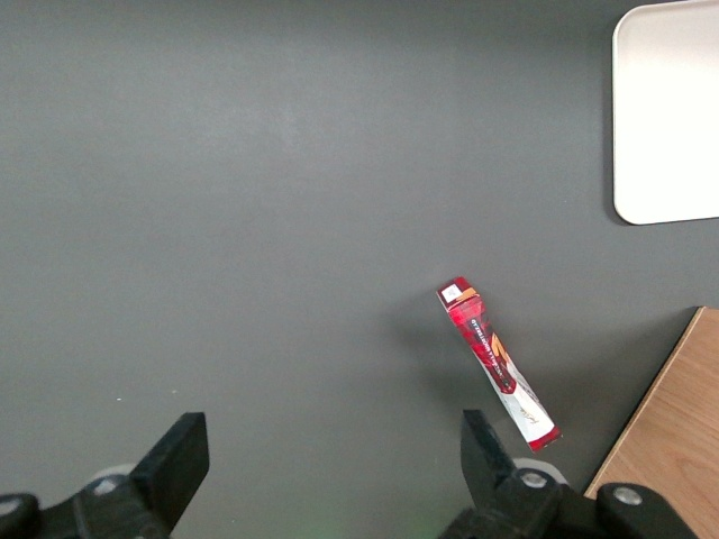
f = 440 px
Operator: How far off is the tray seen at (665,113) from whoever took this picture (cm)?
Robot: Estimated at 55.0 cm.
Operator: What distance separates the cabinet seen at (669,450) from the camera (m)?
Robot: Roughly 0.531 m.
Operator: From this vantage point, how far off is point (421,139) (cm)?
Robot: 55.9 cm.
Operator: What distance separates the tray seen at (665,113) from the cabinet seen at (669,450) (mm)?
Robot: Roughly 421 mm in a straight line.
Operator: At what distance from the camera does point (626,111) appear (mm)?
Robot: Around 550 mm.
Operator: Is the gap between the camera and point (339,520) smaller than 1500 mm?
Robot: Yes.
